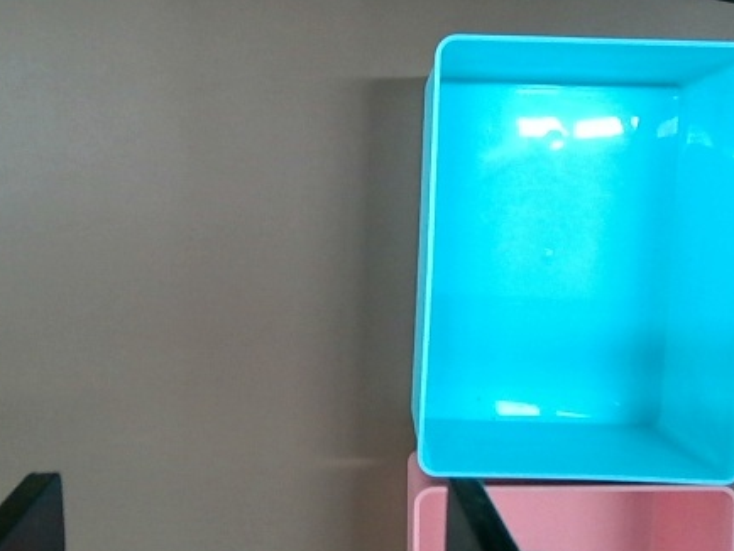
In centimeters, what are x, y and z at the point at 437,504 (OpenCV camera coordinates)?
(6.0, 20.1, 58.7)

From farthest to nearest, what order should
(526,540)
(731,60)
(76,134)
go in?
(526,540)
(76,134)
(731,60)

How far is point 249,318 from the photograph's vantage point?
0.573m

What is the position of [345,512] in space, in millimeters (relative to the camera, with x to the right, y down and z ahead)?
(-20, 215, 599)

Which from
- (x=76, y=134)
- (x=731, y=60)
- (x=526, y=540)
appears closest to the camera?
(x=731, y=60)

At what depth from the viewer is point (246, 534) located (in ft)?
1.948

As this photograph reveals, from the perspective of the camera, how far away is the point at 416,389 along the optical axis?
541 millimetres

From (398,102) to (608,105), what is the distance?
18.1cm

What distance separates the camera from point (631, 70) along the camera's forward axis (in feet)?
1.767

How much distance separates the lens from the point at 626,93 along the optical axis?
0.581 meters

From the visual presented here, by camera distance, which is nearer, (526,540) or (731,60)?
(731,60)

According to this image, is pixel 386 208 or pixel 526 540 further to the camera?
pixel 526 540

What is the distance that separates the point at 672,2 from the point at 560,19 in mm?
96

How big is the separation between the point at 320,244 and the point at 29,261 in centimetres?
25.8

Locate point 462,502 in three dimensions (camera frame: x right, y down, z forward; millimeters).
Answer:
(19, 47, 138)

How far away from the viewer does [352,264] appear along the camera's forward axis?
1.890ft

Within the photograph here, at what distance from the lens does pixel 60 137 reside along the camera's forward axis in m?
0.542

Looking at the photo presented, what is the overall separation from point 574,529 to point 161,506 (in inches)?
14.72

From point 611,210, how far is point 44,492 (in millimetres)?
545

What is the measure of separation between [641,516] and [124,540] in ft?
1.540

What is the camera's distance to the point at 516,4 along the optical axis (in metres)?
0.563

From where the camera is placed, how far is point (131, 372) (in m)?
0.569

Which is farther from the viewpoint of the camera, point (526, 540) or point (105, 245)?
point (526, 540)
